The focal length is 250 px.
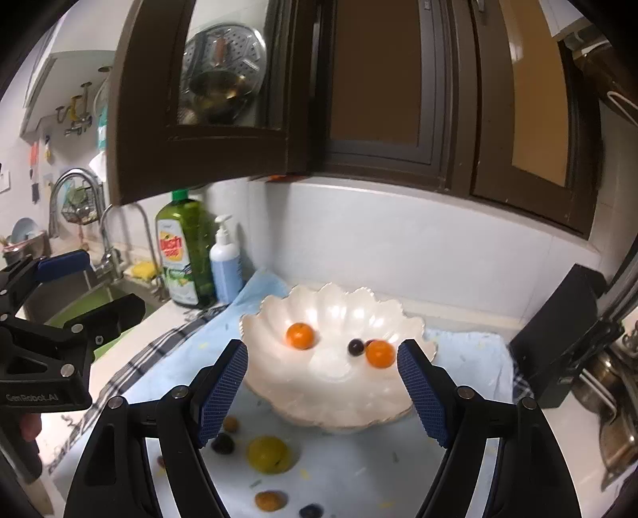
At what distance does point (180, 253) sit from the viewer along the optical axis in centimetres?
40.4

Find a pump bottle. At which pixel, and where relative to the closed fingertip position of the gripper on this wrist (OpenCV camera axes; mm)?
(225, 262), offset (-185, -58, 309)

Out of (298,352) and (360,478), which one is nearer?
(360,478)

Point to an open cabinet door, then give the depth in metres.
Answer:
(199, 99), 0.288 metres

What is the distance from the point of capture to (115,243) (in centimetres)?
65.7

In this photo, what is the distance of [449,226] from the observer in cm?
36.5

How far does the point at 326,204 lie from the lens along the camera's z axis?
1.345ft

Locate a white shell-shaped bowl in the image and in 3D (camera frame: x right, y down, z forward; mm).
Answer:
(319, 394), at (-5, 165, 311)

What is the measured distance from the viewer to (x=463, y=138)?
1.129ft

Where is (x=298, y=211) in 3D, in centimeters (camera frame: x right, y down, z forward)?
(-4.4, -11.3, 43.0)

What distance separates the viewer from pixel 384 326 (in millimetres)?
407

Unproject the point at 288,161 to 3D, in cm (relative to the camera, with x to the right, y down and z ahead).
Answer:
(-5.7, -18.9, 38.0)

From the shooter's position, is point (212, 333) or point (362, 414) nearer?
point (362, 414)

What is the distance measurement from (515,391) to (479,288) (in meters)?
0.207

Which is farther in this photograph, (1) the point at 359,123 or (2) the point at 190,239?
(1) the point at 359,123

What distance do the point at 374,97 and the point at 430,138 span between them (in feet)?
0.493

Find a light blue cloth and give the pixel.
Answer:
[359, 466]

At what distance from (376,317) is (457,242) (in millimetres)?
194

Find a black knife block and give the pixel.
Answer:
(558, 339)

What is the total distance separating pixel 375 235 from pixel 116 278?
0.763 metres

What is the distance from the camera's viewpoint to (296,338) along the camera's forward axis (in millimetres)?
376

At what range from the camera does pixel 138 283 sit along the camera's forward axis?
55.7cm

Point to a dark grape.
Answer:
(355, 346)
